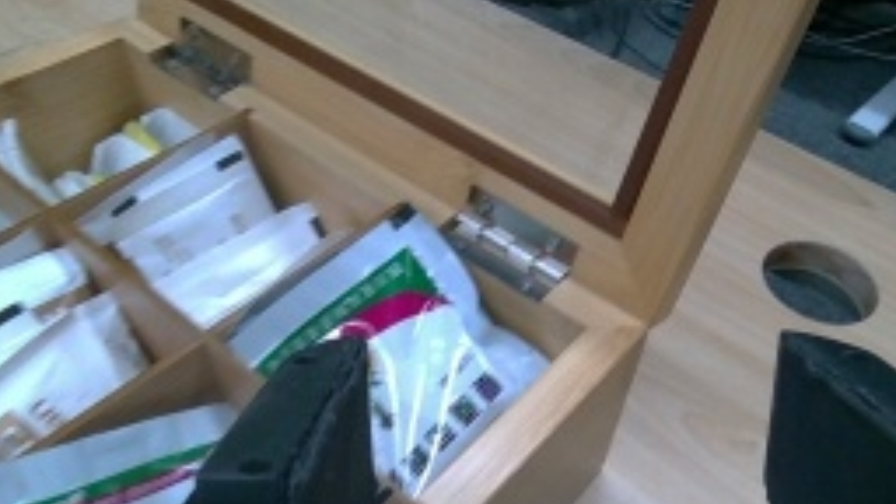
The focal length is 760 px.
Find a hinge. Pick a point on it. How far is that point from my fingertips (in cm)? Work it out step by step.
Where the fingertips would meet: at (565, 391), depth ≈ 11.2 cm
Hinge: at (495, 236), depth ≈ 21.8 cm
Forward = object depth - fingertip depth = 21.8 - 11.2 = 10.6 cm
Right of the fingertips ≈ -1.2 cm
Down from the fingertips ≈ -3.7 cm
Straight-line distance = √(forward² + right² + down²) = √(10.6² + (-1.2)² + (-3.7)²) = 11.3 cm
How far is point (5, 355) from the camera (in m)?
0.19
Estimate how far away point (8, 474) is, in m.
0.15
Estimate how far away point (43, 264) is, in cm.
20.9
